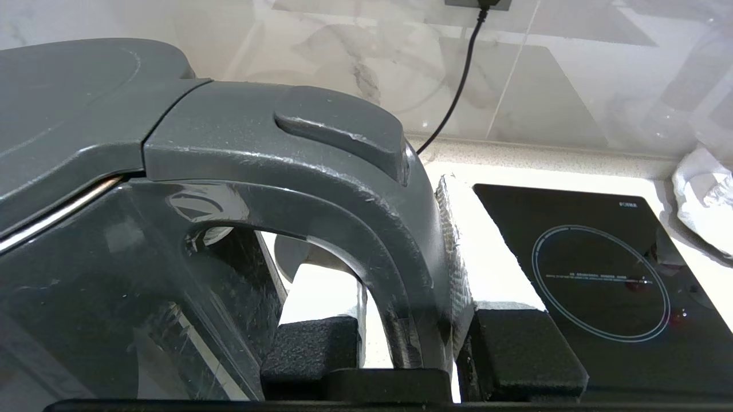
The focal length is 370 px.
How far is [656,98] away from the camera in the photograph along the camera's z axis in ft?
1.915

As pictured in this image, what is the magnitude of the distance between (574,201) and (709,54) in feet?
0.886

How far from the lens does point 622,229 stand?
23.43 inches

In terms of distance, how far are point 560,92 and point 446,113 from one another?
17.9 cm

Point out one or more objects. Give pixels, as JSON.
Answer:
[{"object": "electric kettle", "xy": [320, 189]}]

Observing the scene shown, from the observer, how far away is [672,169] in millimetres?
671

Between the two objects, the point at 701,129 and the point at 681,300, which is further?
the point at 701,129

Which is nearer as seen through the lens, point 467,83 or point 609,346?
point 609,346

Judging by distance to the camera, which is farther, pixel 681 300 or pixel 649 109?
pixel 649 109

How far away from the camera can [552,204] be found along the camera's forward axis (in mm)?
619

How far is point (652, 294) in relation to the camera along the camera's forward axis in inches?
20.37

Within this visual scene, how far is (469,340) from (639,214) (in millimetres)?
702

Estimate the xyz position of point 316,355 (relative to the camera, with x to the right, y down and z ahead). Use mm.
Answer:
(-9, 27, 69)

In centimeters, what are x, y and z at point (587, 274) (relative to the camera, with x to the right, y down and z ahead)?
(31.8, 9.1, 52.9)

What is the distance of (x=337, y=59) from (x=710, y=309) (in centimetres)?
63.9

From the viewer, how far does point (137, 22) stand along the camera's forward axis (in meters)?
0.498

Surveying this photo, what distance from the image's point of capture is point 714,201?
0.594 m

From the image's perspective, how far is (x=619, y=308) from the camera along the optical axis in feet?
1.631
